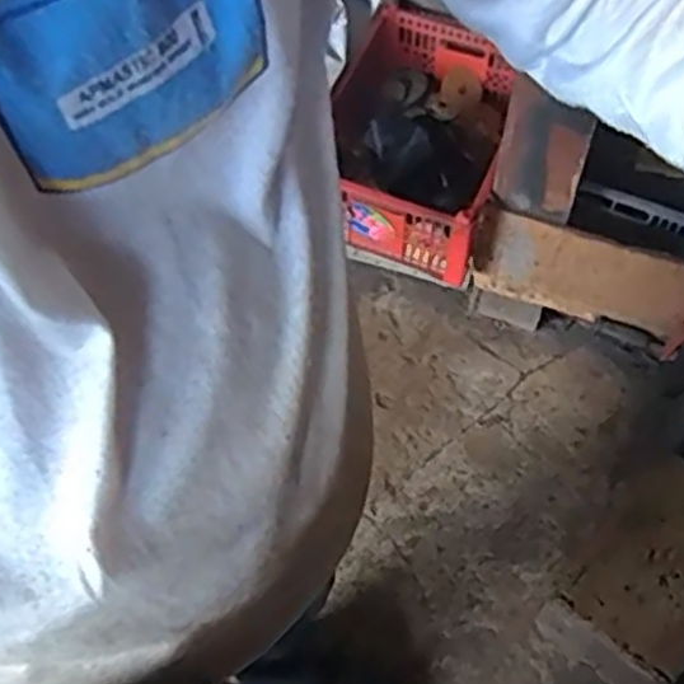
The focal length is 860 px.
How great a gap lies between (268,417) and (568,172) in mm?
1048

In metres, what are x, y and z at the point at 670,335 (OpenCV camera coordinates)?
(0.530, -0.012, 1.370)

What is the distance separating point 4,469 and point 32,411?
0.067 ft

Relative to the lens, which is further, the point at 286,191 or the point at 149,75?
the point at 286,191

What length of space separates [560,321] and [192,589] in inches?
51.82

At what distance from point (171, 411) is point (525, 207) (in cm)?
112.2

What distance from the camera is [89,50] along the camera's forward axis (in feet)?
0.659

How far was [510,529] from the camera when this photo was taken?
52.28 inches

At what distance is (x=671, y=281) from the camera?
1296mm

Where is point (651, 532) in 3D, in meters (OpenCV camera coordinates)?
(0.443, 0.271, 1.192)

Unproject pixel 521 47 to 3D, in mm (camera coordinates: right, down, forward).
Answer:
(66, -107, 326)

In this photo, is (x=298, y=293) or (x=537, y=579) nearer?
(x=298, y=293)

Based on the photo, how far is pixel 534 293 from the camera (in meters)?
1.425

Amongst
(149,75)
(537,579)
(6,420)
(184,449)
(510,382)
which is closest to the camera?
(149,75)

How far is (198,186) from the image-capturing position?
0.898 feet

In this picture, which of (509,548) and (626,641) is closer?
(626,641)

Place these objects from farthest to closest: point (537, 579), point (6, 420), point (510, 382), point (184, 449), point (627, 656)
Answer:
point (510, 382) → point (537, 579) → point (627, 656) → point (184, 449) → point (6, 420)

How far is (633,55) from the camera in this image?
0.294m

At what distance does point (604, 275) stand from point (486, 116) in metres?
0.423

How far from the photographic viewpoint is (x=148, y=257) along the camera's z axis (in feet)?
0.889

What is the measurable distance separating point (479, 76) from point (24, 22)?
1483 mm

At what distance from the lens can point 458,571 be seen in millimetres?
1286

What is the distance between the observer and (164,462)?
0.925 feet
